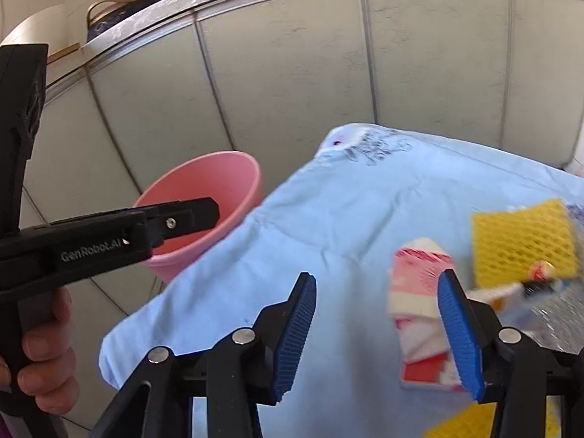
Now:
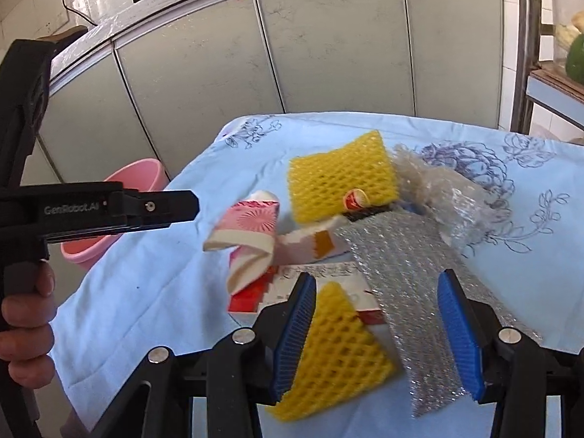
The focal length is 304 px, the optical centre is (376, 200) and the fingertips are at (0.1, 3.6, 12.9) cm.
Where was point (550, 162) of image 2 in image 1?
out of view
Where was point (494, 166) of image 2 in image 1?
out of view
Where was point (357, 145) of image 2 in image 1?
[541, 212]
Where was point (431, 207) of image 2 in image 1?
out of view
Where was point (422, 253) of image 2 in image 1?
out of view
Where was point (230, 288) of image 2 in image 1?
[408, 356]
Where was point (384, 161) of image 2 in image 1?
[568, 235]
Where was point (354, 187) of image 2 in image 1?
[541, 258]
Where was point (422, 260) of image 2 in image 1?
out of view
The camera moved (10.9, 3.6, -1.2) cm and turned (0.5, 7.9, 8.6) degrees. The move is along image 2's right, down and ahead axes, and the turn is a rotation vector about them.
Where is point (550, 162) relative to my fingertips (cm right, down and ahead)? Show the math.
Same point in image 1: out of view, so can't triangulate
Depth ≈ 25.5 cm
Right of the camera ≈ 16.7 cm
Down from the camera ≈ -3.7 cm
Offset = (right, down, depth) − fingertips = (16.7, -3.7, 25.5) − (0.1, 3.6, 12.9) = (16.6, -7.3, 12.6) cm
Between the fingers? no
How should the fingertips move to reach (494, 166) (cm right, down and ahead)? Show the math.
Same point in image 1: out of view, so can't triangulate
Depth ≈ 27.8 cm
Right of the camera ≈ 11.5 cm
Down from the camera ≈ -3.3 cm
Offset = (right, down, depth) − fingertips = (11.5, -3.3, 27.8) − (0.1, 3.6, 12.9) = (11.4, -6.9, 14.9) cm
Between the fingers? no
